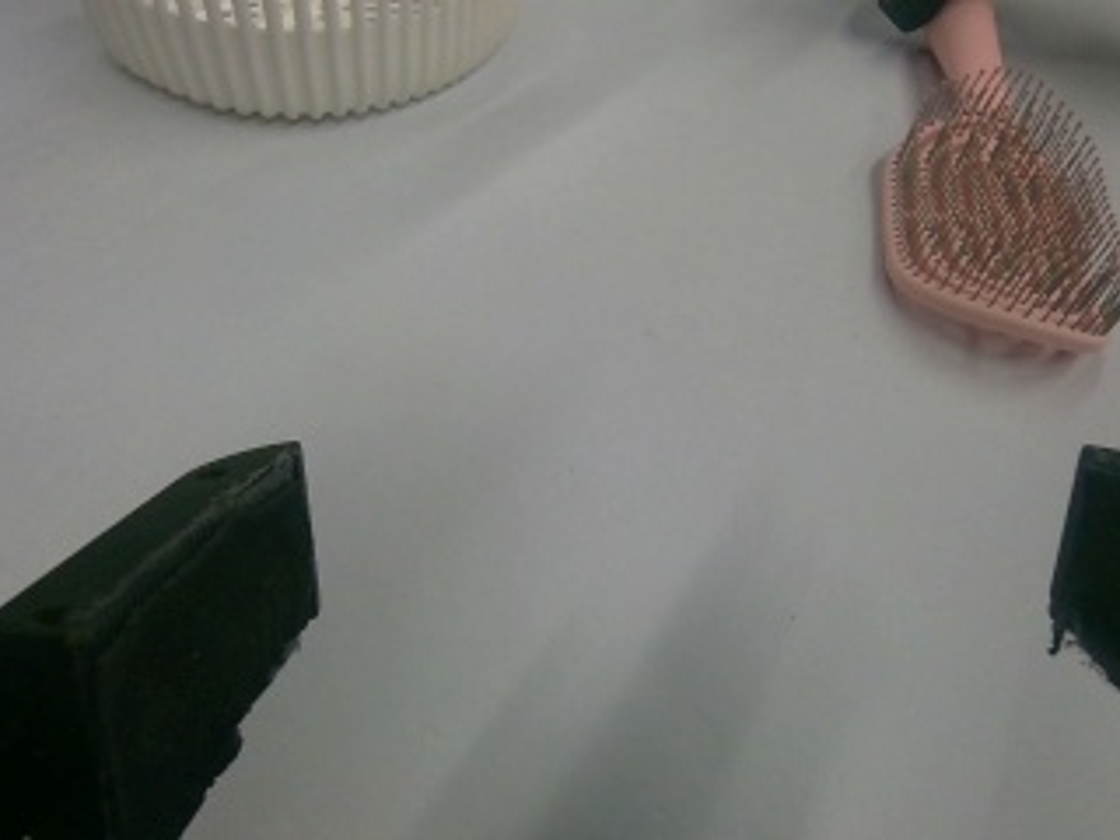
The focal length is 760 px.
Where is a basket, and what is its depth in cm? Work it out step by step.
Pixel: (292, 61)
Edges: (117, 59), (488, 59)
Apparent size = 488 - 117 = 371 px
Physical size ≈ 11.8 cm
Distance = focal length * physical size / apparent size = 760 * 11.8 / 371 = 24.2 cm
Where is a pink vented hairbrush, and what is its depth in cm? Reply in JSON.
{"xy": [1006, 250], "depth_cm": 24.9}
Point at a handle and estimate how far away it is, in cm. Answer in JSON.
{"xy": [964, 61], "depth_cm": 31.9}
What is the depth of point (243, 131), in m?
0.242
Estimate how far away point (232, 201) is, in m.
0.222
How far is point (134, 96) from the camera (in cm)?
24.3
